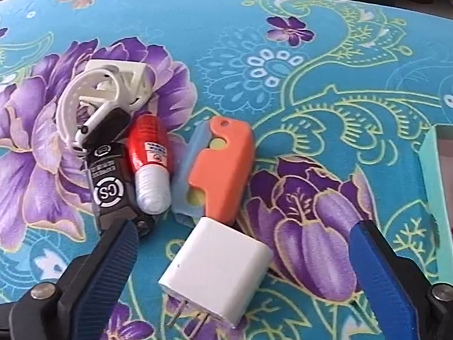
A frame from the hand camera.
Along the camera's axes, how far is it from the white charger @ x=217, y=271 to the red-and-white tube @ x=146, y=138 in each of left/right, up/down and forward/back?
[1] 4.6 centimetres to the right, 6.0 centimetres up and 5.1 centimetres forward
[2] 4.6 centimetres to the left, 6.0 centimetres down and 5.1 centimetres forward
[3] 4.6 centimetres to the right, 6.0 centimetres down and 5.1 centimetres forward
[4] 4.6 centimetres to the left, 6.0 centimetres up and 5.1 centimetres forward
[4]

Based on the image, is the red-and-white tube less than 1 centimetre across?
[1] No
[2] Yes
[1]

